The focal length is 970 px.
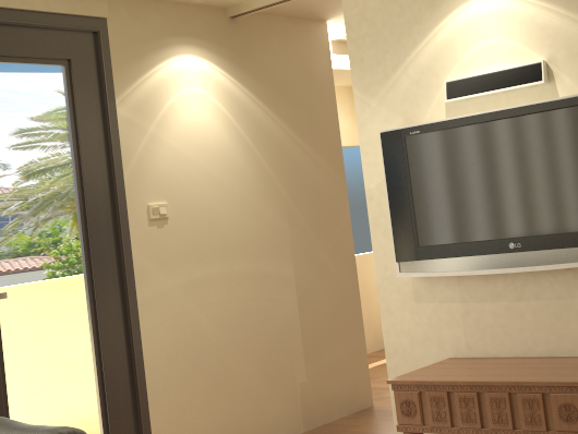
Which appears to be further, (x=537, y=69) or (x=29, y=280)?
(x=29, y=280)

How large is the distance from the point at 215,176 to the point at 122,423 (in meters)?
1.46

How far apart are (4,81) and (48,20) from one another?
39cm

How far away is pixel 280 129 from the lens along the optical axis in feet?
20.0

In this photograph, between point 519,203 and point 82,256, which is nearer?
point 519,203

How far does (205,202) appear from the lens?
220 inches

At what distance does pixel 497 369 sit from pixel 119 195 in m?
2.14

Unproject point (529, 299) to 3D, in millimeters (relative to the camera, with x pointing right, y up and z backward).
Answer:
(1150, -396, -4575)

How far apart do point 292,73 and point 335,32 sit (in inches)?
34.9

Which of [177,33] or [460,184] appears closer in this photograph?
[460,184]

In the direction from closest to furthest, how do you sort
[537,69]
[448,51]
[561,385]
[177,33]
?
[561,385]
[537,69]
[448,51]
[177,33]

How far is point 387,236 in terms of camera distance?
5124 millimetres

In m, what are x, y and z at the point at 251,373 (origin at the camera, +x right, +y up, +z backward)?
(-0.21, -0.90, -5.72)

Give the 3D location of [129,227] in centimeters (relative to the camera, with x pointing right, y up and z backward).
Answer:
(-83, -5, -518)

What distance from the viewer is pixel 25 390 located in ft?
15.6

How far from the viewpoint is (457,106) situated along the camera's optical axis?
4762 mm

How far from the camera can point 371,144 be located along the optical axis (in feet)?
16.9

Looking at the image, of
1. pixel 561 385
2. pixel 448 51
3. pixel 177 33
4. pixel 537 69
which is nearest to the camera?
pixel 561 385

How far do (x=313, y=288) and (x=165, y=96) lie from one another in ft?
5.20

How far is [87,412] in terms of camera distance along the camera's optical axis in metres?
4.98

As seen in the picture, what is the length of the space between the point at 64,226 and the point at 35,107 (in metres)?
0.61

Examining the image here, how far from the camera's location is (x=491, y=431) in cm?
417

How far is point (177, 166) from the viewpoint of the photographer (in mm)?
5454
